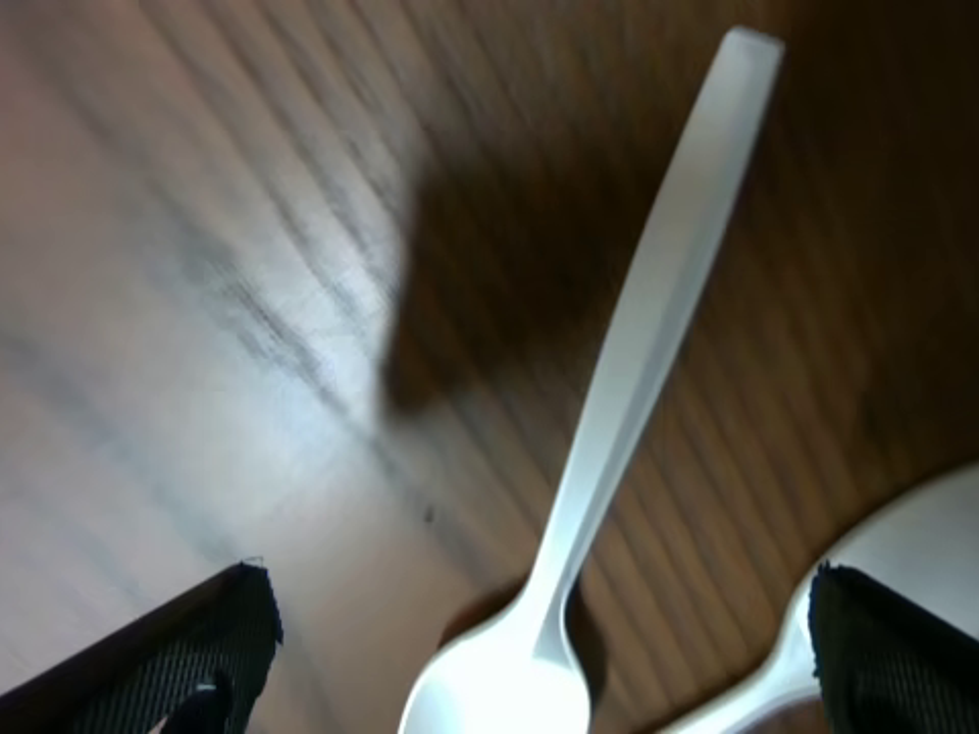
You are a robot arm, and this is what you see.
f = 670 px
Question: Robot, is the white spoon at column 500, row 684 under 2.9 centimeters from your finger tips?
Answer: Nope

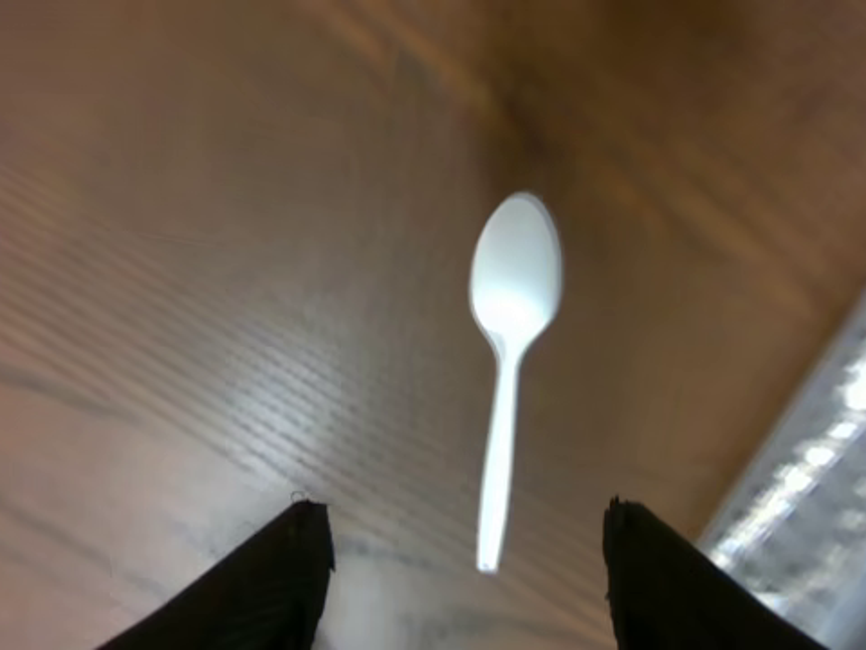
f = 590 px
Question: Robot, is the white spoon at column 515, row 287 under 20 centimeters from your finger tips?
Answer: Yep

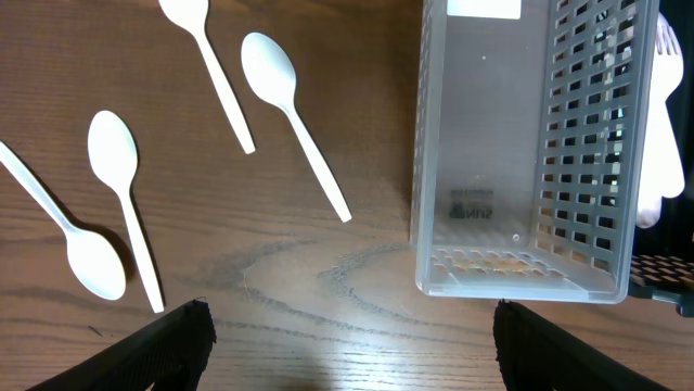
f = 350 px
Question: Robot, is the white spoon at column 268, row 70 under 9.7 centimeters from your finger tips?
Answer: Nope

